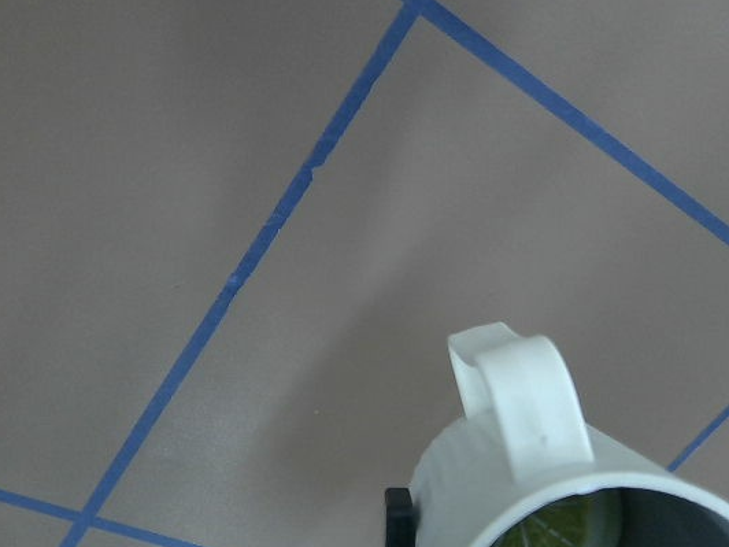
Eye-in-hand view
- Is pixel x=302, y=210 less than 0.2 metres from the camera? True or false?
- false
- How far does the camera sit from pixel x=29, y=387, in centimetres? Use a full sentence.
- From the viewpoint of this photo, pixel x=29, y=387 is 38.4 centimetres away.
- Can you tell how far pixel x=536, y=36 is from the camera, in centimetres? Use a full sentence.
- In camera coordinates, pixel x=536, y=36 has a depth of 34.0 centimetres.
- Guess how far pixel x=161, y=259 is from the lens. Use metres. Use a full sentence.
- The estimated depth of pixel x=161, y=259 from the camera is 0.362 metres.
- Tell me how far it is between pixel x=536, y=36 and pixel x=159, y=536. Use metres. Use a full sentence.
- From pixel x=536, y=36 to pixel x=159, y=536 it is 0.412 metres.
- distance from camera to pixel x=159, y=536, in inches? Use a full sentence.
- The estimated depth of pixel x=159, y=536 from the camera is 18.0 inches.
